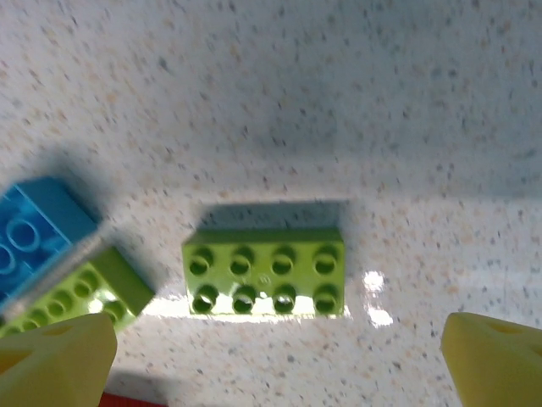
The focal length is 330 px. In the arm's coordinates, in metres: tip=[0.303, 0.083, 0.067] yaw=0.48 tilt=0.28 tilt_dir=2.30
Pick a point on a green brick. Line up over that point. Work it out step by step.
Green brick: pixel (264, 273)
Spot straight below the gripper: (283, 278)
Offset right in the image ~ -0.007 m
Offset up in the image ~ 0.001 m
Image right, in the arm's axes = (cos(yaw), sin(yaw)) = (cos(0.48), sin(0.48)) = (0.887, 0.462)
Image up, in the arm's axes = (-sin(yaw), cos(yaw)) = (-0.462, 0.887)
Move = offset right * image right + offset up * image up = -0.007 * (0.887, 0.462) + 0.001 * (-0.462, 0.887) = (-0.007, -0.002) m
Goal = tip + move = (0.303, 0.083) + (-0.007, -0.002) = (0.296, 0.081) m
Length of the move = sqrt((-0.007)**2 + (-0.002)**2) = 0.007 m
Lined up before moving (within 0.02 m)? 0.007 < 0.02, so yes
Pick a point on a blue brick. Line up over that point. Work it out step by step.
Blue brick: pixel (34, 233)
Spot straight below the gripper: (283, 278)
Offset right in the image ~ -0.101 m
Offset up in the image ~ 0.016 m
Image right, in the arm's axes = (cos(yaw), sin(yaw)) = (cos(0.48), sin(0.48)) = (0.887, 0.462)
Image up, in the arm's axes = (-sin(yaw), cos(yaw)) = (-0.462, 0.887)
Move = offset right * image right + offset up * image up = -0.101 * (0.887, 0.462) + 0.016 * (-0.462, 0.887) = (-0.097, -0.032) m
Goal = tip + move = (0.303, 0.083) + (-0.097, -0.032) = (0.206, 0.051) m
Length of the move = sqrt((-0.097)**2 + (-0.032)**2) = 0.102 m
Lined up before moving (within 0.02 m)? 0.102 >= 0.02, so no
